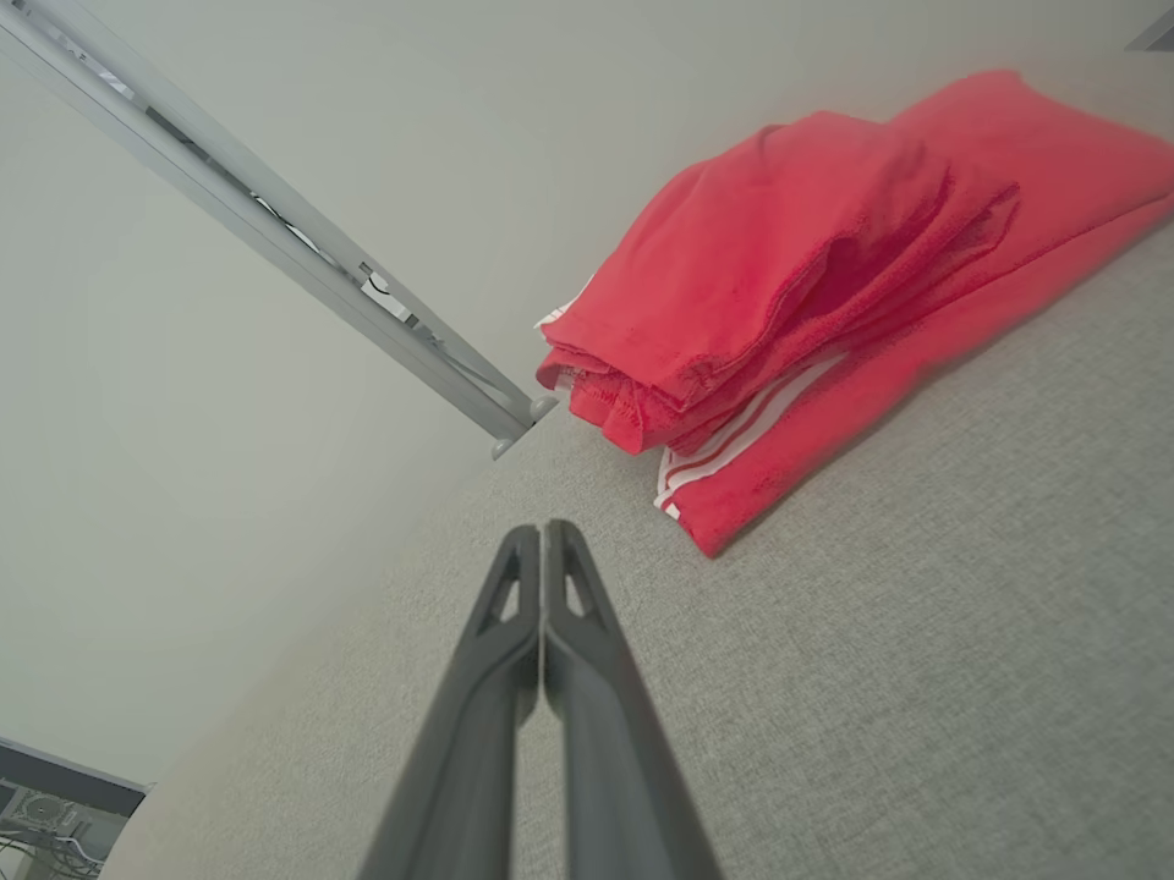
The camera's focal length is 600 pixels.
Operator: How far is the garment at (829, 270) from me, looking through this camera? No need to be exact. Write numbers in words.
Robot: twenty-three centimetres
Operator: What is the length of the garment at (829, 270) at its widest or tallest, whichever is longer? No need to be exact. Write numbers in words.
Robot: twenty-three centimetres
